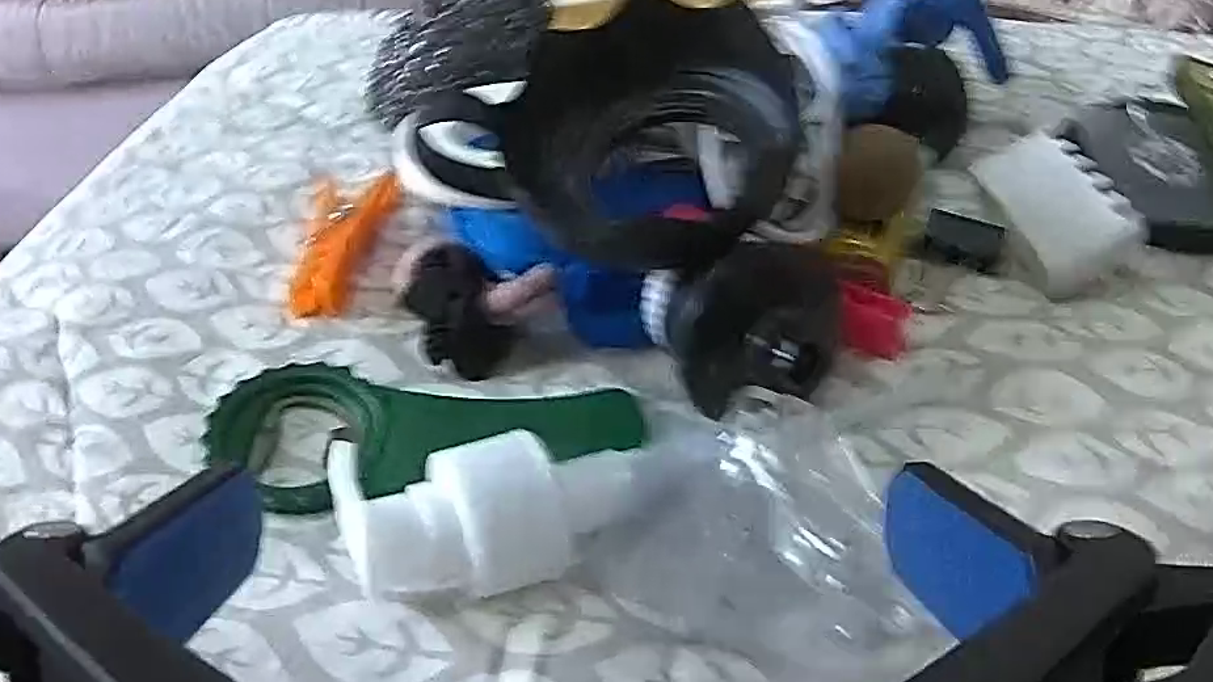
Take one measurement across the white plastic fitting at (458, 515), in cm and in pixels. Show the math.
Real span ≈ 4.9 cm
Edge pixels: (339, 523), (628, 506)
Apparent span = sqrt((628 - 339)^2 + (523 - 506)^2) = 289 px
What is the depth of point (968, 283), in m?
0.233
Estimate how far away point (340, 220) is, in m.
0.257
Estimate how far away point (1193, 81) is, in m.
0.254
